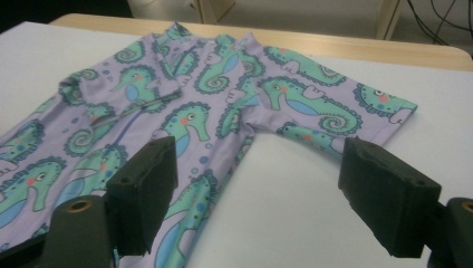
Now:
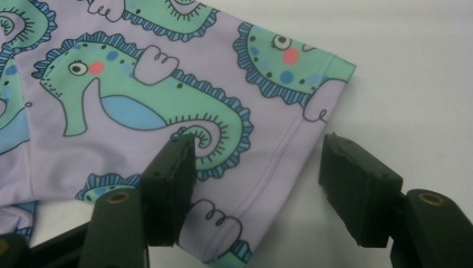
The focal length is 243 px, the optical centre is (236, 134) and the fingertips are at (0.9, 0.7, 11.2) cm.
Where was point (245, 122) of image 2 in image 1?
[358, 120]
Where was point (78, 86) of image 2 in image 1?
[276, 93]
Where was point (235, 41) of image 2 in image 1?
[355, 89]
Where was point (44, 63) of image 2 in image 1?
[260, 82]
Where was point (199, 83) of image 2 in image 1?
[335, 102]
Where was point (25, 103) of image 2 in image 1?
[256, 93]
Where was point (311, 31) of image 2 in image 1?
[394, 92]
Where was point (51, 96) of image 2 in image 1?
[265, 94]
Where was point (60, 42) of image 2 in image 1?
[267, 77]
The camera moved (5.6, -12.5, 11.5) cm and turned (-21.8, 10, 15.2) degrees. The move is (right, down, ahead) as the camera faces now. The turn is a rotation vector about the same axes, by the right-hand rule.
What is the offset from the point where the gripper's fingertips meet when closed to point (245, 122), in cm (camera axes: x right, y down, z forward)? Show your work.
Same point in image 1: (358, 120)
Lens distortion: small
Corrected for the turn = (358, 120) rotated by (21.8, -10, -15.2) degrees = (299, -3)
Shift in y = -3 - 122 = -125 px
Pixels from centre = -3 - 134 = -137 px
Depth = (focal length * move down - pixels from centre * move ahead) / shift = (243 * (-12.5) - (-137) * 11.5) / (-125) = (-3037.5 - (-1575.5)) / (-125) = -1462 / (-125) = 11.7 cm
Right of the camera = (x - centre x) * depth / focal length = (245 - 236) * 11.7 / 243 = 0.4 cm
Down from the camera = (y - centre y) * depth / focal length = (122 - 134) * 11.7 / 243 = -0.6 cm
Offset = (right, down, depth) - fingertips = (0.4, -0.6, 11.7) - (0.9, 0.7, 11.2) = (-0.5, -1.3, 0.5) cm
Would closing now pinch that exact spot? maybe
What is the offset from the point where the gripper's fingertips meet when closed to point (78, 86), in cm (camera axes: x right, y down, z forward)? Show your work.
Same point in image 1: (276, 93)
Lens distortion: small
Corrected for the turn = (276, 93) rotated by (21.8, -10, -15.2) degrees = (209, -17)
Shift in x = 209 - 78 = 131 px
Pixels from centre = 209 - 236 = -27 px
Depth = (focal length * move right - pixels from centre * move ahead) / shift = (243 * 5.6 - (-27) * 11.5) / 131 = (1360.8 - (-310.5)) / 131 = 1671.3 / 131 = 12.8 cm
Right of the camera = (x - centre x) * depth / focal length = (78 - 236) * 12.8 / 243 = -8.3 cm
Down from the camera = (y - centre y) * depth / focal length = (86 - 134) * 12.8 / 243 = -2.5 cm
Offset = (right, down, depth) - fingertips = (-8.3, -2.5, 12.8) - (0.9, 0.7, 11.2) = (-9.2, -3.2, 1.6) cm
Would closing now pinch that exact spot? no
